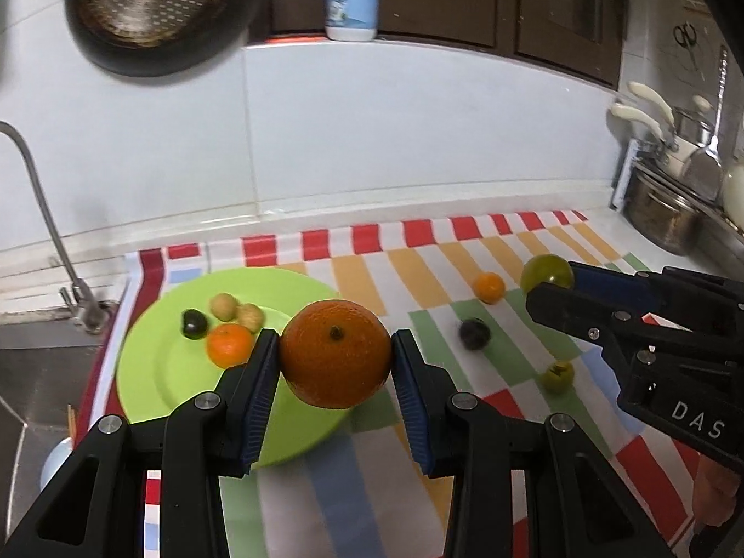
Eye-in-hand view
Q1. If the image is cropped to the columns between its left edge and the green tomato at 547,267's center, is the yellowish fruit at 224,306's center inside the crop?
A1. yes

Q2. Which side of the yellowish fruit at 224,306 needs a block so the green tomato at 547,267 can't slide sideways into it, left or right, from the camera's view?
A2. right

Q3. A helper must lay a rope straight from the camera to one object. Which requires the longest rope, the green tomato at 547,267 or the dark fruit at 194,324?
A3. the dark fruit

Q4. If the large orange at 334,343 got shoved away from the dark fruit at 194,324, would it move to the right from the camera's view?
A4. yes

